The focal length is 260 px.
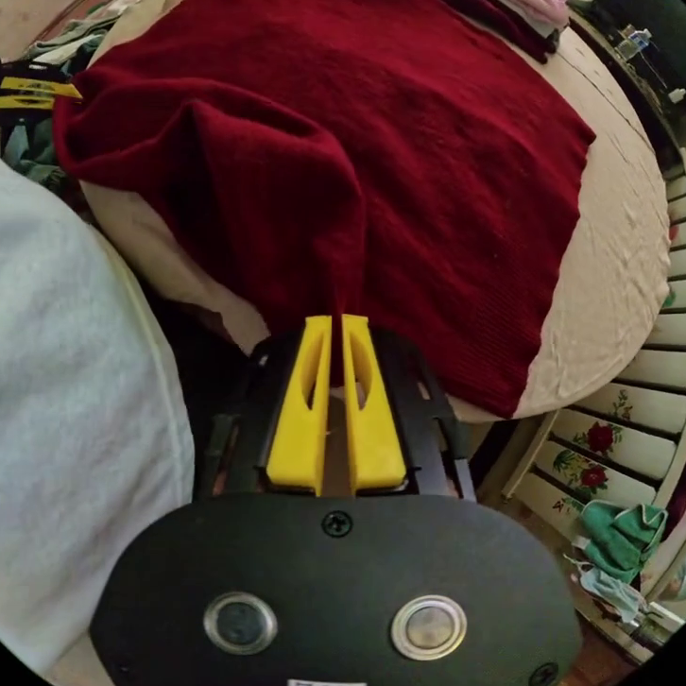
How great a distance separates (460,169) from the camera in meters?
0.174

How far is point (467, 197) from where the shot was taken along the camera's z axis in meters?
0.177

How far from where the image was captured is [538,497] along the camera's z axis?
0.618m

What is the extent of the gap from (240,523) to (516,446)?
1.119 metres

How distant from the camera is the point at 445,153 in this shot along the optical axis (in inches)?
6.76

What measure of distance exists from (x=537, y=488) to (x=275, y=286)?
38.06 inches

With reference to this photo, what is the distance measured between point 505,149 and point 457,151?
0.188 feet

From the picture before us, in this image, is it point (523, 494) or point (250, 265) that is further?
point (523, 494)

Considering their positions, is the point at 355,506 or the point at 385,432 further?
the point at 385,432

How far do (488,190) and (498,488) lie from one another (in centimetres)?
104.2

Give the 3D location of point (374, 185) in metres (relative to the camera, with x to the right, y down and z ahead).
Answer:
(0.024, -0.114, 0.170)

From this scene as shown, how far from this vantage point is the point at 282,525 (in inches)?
1.82

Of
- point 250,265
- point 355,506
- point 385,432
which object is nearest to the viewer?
point 355,506

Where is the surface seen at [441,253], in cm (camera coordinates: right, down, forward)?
(7.4, -6.5, 17.9)

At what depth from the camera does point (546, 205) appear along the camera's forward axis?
7.30 inches

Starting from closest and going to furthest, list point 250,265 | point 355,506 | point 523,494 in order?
point 355,506
point 250,265
point 523,494

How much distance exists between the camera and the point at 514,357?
193mm

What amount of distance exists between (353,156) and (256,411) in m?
0.186

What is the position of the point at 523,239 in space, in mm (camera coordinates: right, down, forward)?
(159, -86, 186)

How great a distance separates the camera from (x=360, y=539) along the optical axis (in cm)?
4.5

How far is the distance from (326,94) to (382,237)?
0.457ft

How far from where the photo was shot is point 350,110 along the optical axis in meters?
0.160
